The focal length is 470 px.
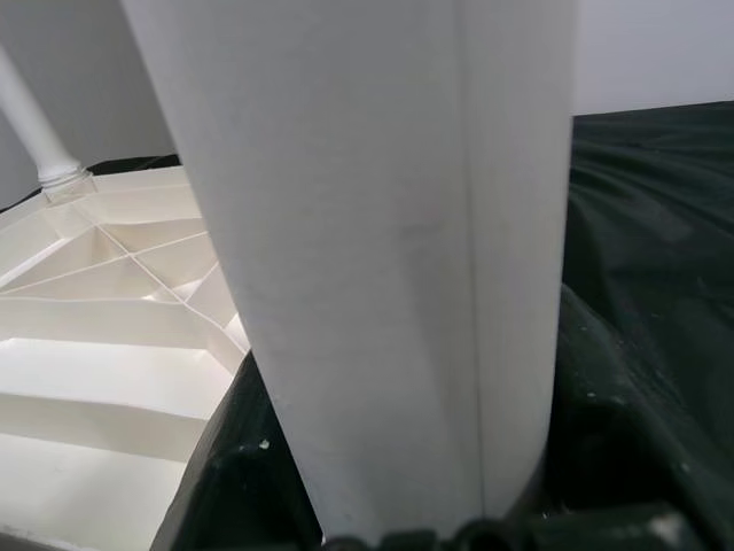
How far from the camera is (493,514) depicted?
0.197ft

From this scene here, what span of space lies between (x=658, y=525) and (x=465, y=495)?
22 mm

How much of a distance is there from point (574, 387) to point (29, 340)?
0.32 metres

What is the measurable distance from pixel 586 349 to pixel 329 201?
0.04 metres

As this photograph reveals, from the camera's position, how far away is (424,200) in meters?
0.05

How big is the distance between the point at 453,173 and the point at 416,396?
25 mm

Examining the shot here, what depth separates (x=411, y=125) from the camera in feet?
0.16

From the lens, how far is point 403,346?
5.2 centimetres

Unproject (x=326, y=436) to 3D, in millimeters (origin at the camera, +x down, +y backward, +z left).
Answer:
(20, -56, 5)

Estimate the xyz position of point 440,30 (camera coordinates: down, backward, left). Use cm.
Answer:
(-2.3, -4.4, -0.7)

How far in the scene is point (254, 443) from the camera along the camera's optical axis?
0.06 metres

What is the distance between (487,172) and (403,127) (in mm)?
11

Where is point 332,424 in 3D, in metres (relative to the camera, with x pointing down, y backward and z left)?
(0.018, -0.055, 0.004)

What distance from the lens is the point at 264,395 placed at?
0.06 meters

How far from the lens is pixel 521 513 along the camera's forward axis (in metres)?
0.06

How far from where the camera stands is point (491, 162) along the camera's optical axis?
5.2 cm

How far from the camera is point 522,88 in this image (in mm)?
50

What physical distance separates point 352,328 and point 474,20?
0.03 meters
